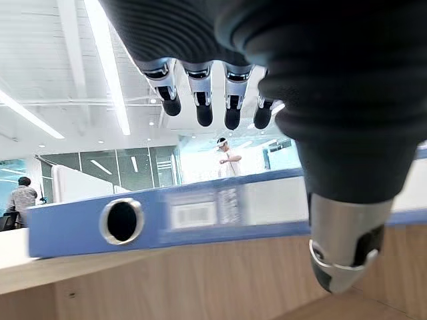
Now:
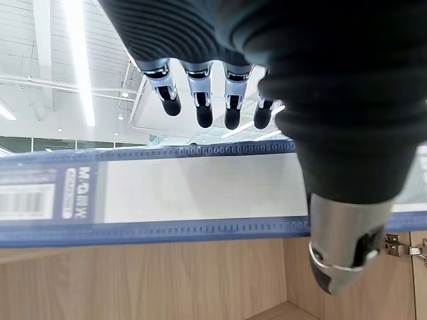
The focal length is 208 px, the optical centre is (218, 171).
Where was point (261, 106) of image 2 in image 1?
on the gripper
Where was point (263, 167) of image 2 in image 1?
hidden
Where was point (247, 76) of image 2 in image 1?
on the gripper
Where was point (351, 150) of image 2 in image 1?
on the gripper
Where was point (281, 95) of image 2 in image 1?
on the gripper
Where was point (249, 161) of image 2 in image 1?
hidden
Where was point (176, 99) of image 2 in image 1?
on the gripper
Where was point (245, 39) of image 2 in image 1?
on the gripper
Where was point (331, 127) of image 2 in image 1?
on the gripper
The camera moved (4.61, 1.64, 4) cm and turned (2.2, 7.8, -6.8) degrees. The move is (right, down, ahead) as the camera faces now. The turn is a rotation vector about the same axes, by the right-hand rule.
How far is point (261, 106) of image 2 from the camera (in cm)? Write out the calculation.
Match in image 1: it moves with the camera, so can't triangulate
Depth by eye ≈ 13.1 cm
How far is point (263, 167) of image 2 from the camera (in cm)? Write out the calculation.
Match in image 1: hidden, so can't triangulate
Depth by eye ≈ 10.1 cm
